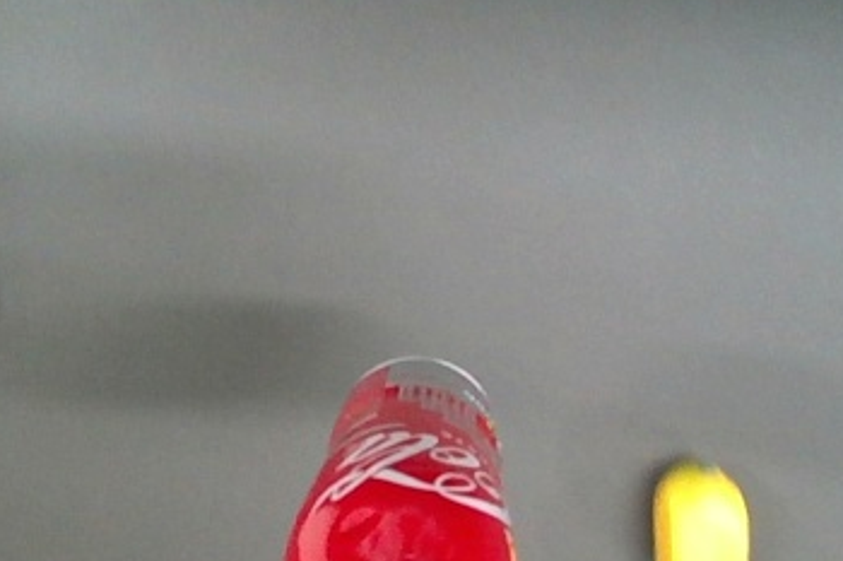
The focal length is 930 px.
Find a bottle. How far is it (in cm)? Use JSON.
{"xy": [398, 559], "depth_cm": 17.8}
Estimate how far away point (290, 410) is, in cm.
49.9
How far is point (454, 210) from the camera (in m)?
0.46
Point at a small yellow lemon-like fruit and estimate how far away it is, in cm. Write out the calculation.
Location: (697, 504)
Opposite edges: (653, 538), (747, 538)
Apparent size = 747 - 653 = 94 px
True size ≈ 4.7 cm
Distance = focal length · true size / apparent size = 930 · 4.7 / 94 = 46.5 cm
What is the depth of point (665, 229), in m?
0.46
